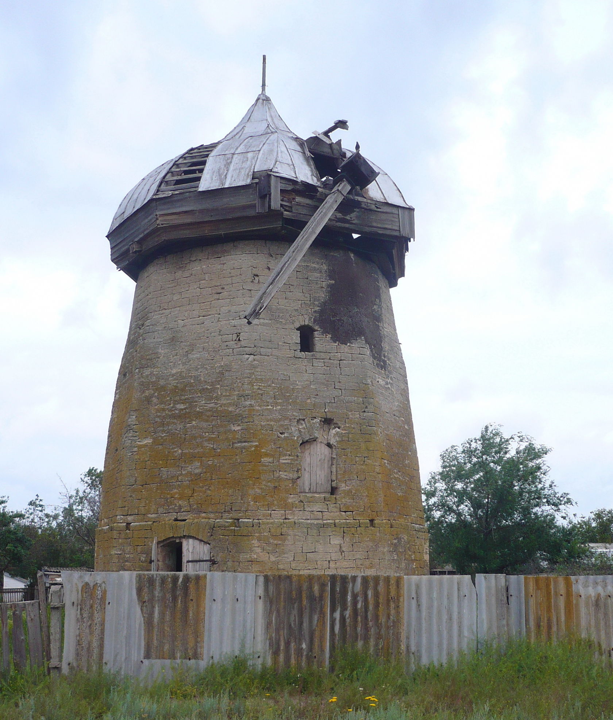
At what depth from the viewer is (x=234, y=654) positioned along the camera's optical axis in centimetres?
744

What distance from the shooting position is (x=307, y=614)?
7668mm

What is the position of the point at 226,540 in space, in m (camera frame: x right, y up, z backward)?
(-1.28, -2.90, -11.57)

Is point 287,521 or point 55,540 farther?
point 55,540

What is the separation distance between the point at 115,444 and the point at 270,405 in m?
3.30

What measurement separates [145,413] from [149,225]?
3.61 metres

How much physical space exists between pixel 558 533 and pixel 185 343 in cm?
1633

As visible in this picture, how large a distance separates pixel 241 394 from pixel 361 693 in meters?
6.22

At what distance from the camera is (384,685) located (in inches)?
278

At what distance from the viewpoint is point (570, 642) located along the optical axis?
786 cm

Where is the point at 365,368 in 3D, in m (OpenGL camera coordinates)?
(1.08, -0.15, -13.18)

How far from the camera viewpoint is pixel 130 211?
1448 centimetres

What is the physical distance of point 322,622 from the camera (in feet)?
25.1

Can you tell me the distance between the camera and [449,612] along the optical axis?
797 cm

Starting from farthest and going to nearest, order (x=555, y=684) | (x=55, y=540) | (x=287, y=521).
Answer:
1. (x=55, y=540)
2. (x=287, y=521)
3. (x=555, y=684)

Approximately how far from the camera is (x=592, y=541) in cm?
3300

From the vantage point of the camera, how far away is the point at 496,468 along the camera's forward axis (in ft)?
81.3

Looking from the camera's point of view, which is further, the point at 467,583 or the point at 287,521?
the point at 287,521

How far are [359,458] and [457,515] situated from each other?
13496 mm

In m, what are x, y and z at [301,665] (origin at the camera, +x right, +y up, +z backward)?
(-0.05, -3.19, -7.50)

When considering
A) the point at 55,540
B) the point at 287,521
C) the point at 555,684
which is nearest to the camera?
the point at 555,684

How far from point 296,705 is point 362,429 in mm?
6502
